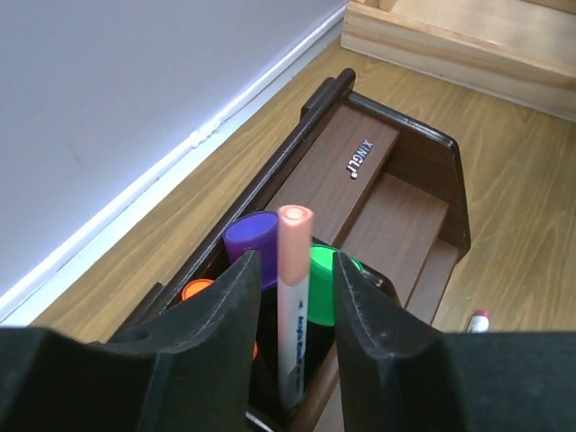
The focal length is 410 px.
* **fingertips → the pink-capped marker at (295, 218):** 2.4 centimetres.
